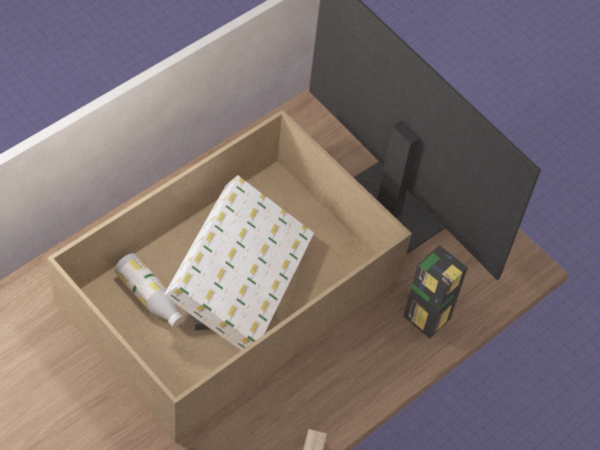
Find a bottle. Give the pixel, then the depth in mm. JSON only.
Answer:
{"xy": [148, 289], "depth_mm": 2689}

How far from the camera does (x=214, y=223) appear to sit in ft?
8.756

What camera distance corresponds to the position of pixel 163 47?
165.78 inches

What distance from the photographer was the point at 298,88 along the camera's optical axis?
3255 millimetres

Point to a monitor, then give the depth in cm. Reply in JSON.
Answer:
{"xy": [420, 136], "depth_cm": 267.1}

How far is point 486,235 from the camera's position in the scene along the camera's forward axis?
8.721 feet

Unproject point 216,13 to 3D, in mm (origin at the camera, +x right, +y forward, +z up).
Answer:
(-270, 4307, 682)

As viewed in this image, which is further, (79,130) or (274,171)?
(274,171)

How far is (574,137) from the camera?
13.548ft

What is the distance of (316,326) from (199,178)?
39.8 centimetres

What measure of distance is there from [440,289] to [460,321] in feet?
0.664

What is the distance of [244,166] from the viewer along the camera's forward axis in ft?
9.412

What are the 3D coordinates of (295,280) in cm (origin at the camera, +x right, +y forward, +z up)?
(-0.9, 278.9, -11.7)

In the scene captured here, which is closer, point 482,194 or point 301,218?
point 482,194

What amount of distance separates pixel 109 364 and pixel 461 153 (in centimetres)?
80.6

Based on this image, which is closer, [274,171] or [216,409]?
[216,409]

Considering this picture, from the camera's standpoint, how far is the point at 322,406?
263.5cm

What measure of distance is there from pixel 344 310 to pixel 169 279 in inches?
14.64

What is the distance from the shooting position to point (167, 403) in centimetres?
246.7
